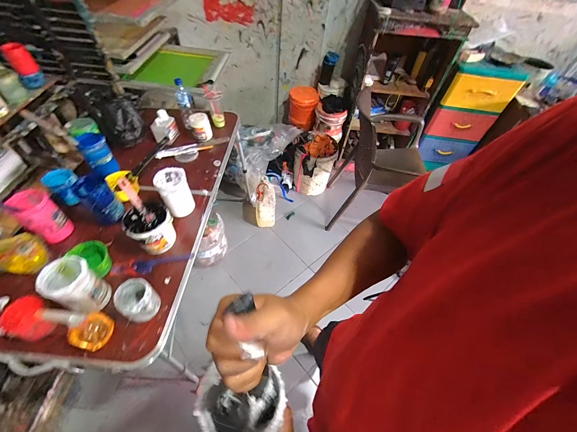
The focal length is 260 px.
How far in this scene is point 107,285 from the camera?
0.735 meters

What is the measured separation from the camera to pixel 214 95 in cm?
116.9

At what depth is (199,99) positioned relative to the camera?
1.292 meters

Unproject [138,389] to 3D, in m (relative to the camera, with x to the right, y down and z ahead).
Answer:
(-0.666, 0.770, 1.140)

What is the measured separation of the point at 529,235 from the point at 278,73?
6.888ft

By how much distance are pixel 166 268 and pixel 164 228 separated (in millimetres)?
129

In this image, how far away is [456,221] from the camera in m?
0.230

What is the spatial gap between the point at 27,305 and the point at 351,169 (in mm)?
2091

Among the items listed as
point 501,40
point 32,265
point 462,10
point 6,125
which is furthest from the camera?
point 501,40

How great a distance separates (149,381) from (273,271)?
2.665 feet

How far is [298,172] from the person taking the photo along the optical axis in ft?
6.107

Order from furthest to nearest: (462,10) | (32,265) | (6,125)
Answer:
(462,10), (6,125), (32,265)

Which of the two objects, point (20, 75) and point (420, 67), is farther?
point (420, 67)

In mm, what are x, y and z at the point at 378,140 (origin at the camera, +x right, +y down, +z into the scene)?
(697, -587, 1984)

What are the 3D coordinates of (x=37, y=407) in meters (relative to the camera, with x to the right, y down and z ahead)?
(-1.008, 0.767, 1.029)

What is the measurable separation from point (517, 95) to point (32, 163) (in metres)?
3.002

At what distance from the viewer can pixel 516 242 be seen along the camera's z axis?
0.583 ft

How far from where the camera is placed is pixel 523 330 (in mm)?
157

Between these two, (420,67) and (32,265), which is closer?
(32,265)

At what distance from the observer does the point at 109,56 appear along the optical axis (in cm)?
115.7

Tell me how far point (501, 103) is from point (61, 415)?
8.755 feet

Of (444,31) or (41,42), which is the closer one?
(41,42)

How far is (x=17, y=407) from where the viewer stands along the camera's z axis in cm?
99.6
